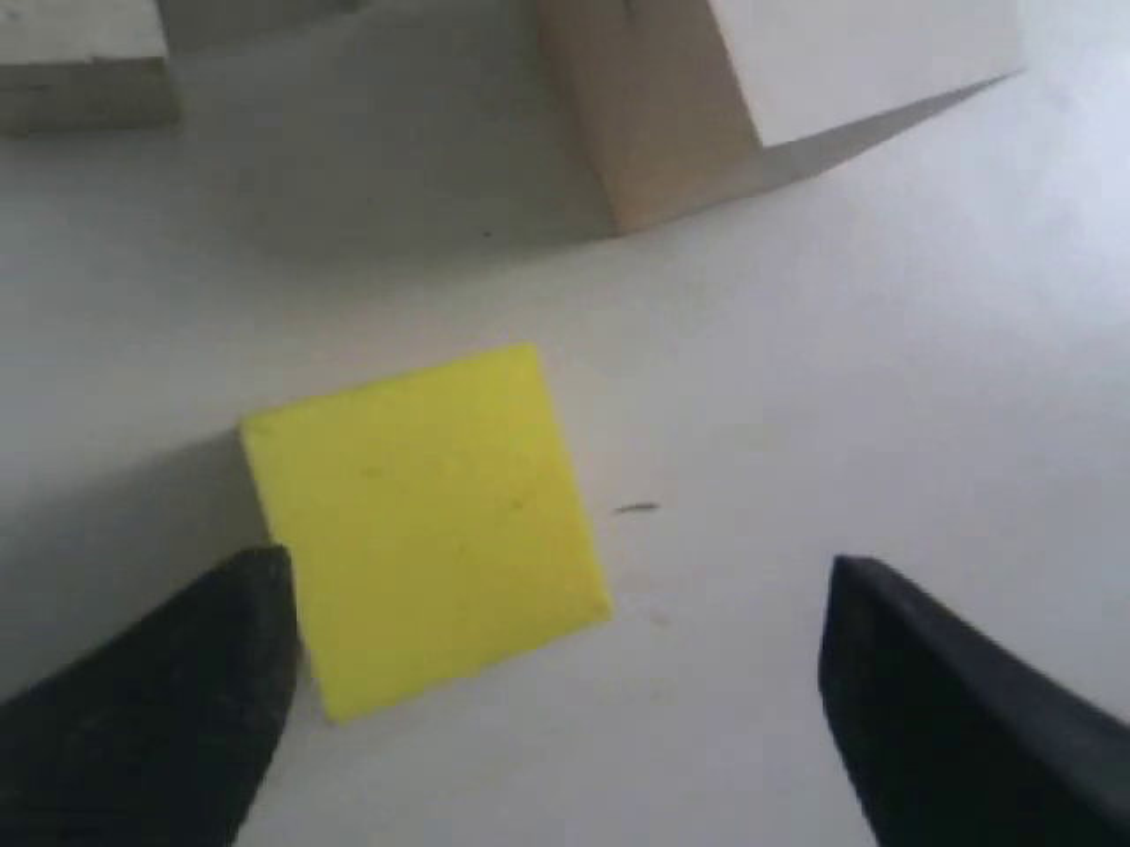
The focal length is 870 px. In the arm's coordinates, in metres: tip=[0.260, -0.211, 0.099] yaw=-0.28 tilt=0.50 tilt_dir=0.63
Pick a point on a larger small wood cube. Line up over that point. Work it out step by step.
Larger small wood cube: at (712, 101)
Going straight down, the gripper lands at: (482, 553)
Offset right in the image ≈ 0.051 m
Offset up in the image ≈ 0.096 m
Image right, in the arm's axes = (cos(yaw), sin(yaw)) = (cos(-0.28), sin(-0.28)) = (0.961, -0.276)
Image up, in the arm's axes = (-sin(yaw), cos(yaw)) = (0.276, 0.961)
Move = offset right · image right + offset up · image up = 0.051 · (0.961, -0.276) + 0.096 · (0.276, 0.961) = (0.076, 0.078) m
New position = tip + move = (0.260, -0.211) + (0.076, 0.078) = (0.336, -0.133) m
Distance to move = √(0.076² + 0.078²) = 0.109 m
Lined up before the move (within 0.02 m)? 0.109 ≥ 0.02, so no
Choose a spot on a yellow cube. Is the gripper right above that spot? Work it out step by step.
Yellow cube: at (417, 493)
Going straight down, the gripper lands at: (482, 553)
Offset right in the image ≈ -0.013 m
Offset up in the image ≈ 0.012 m
Image right, in the arm's axes = (cos(yaw), sin(yaw)) = (cos(-0.28), sin(-0.28)) = (0.961, -0.276)
Image up, in the arm's axes = (-sin(yaw), cos(yaw)) = (0.276, 0.961)
Move = offset right · image right + offset up · image up = -0.013 · (0.961, -0.276) + 0.012 · (0.276, 0.961) = (-0.009, 0.015) m
New position = tip + move = (0.260, -0.211) + (-0.009, 0.015) = (0.251, -0.196) m
Distance to move = √((-0.009)² + 0.015²) = 0.017 m
Lined up (within 0.02 m)? 0.017 < 0.02, so yes
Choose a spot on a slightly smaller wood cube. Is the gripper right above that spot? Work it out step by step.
Slightly smaller wood cube: at (83, 62)
Going straight down, the gripper lands at: (482, 553)
Offset right in the image ≈ -0.077 m
Offset up in the image ≈ 0.098 m
Image right, in the arm's axes = (cos(yaw), sin(yaw)) = (cos(-0.28), sin(-0.28)) = (0.961, -0.276)
Image up, in the arm's axes = (-sin(yaw), cos(yaw)) = (0.276, 0.961)
Move = offset right · image right + offset up · image up = -0.077 · (0.961, -0.276) + 0.098 · (0.276, 0.961) = (-0.047, 0.115) m
New position = tip + move = (0.260, -0.211) + (-0.047, 0.115) = (0.213, -0.096) m
Distance to move = √((-0.047)² + 0.115²) = 0.124 m
Lined up (within 0.02 m)? 0.124 ≥ 0.02, so no
